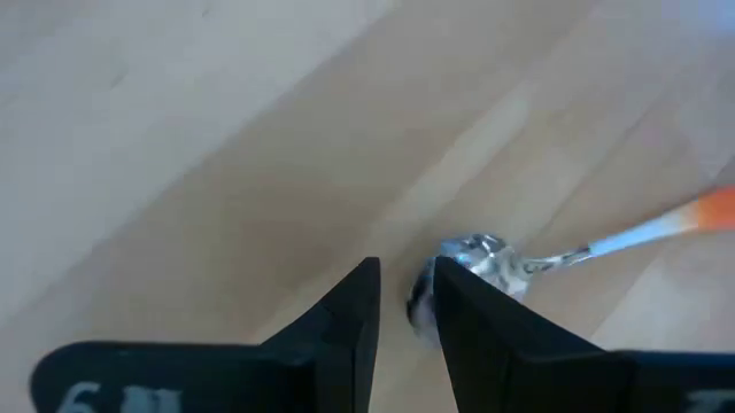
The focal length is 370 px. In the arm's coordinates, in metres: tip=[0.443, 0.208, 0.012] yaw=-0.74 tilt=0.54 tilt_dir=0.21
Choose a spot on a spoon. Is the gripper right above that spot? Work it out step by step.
Spoon: at (480, 251)
Going straight down, the gripper lands at: (400, 274)
Gap right in the picture ≈ 0.026 m
Gap up in the picture ≈ 0.006 m
Picture right, in the arm's axes = (cos(yaw), sin(yaw)) = (cos(-0.74), sin(-0.74)) = (0.738, -0.674)
Picture up, in the arm's axes = (-sin(yaw), cos(yaw)) = (0.674, 0.738)
Move = gap right × picture right + gap up × picture up = 0.026 × (0.738, -0.674) + 0.006 × (0.674, 0.738) = (0.023, -0.013) m
Target = tip + move = (0.443, 0.208) + (0.023, -0.013) = (0.466, 0.195) m
Distance to move = √(0.023² + (-0.013)²) = 0.026 m
Lined up (within 0.02 m)? 0.026 ≥ 0.02, so no
